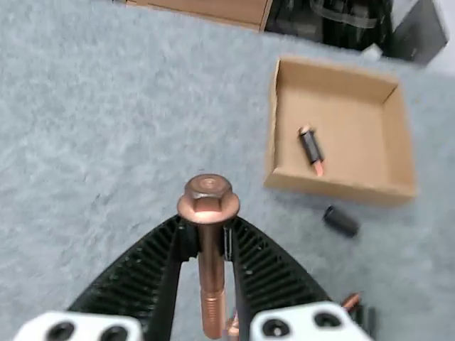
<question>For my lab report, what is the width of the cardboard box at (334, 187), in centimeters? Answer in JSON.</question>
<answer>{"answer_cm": 15.1}</answer>
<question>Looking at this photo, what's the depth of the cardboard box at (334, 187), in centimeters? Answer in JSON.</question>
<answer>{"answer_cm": 32.5}</answer>
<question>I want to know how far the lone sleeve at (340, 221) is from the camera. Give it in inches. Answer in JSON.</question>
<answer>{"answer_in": 12.7}</answer>
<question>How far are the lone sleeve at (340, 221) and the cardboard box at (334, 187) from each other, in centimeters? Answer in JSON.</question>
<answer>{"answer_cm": 3.4}</answer>
